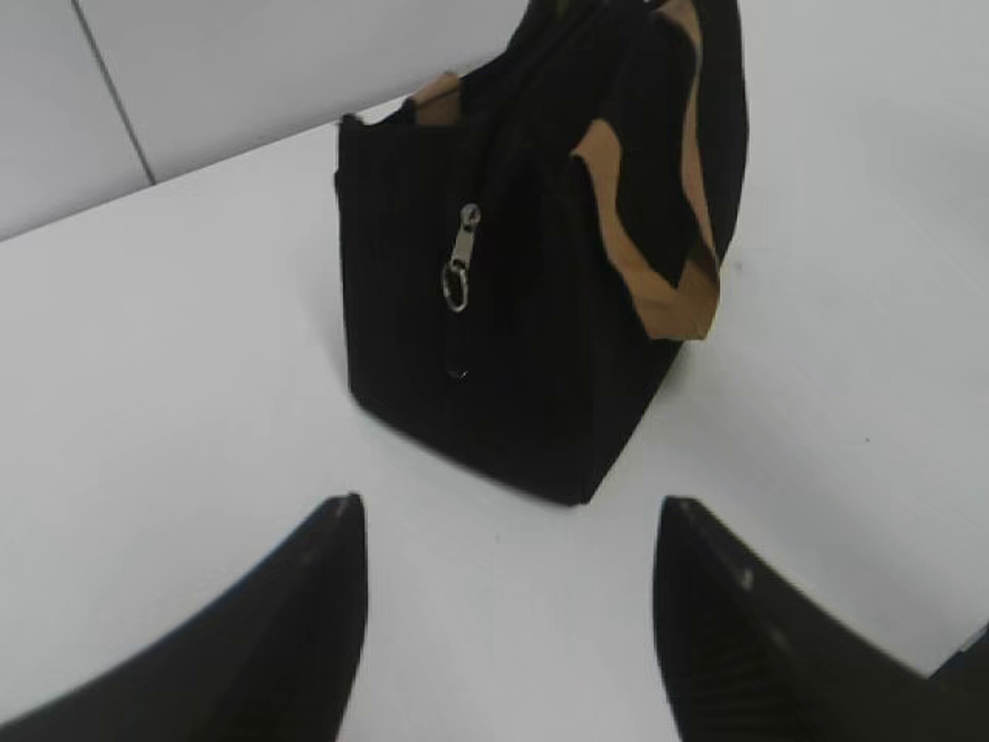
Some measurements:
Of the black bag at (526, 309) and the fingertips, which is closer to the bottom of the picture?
The fingertips.
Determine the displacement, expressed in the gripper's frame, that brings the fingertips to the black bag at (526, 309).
0.8 centimeters to the right; 2.3 centimeters down; 20.4 centimeters forward.
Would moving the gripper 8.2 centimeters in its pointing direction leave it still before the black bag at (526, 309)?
Yes.
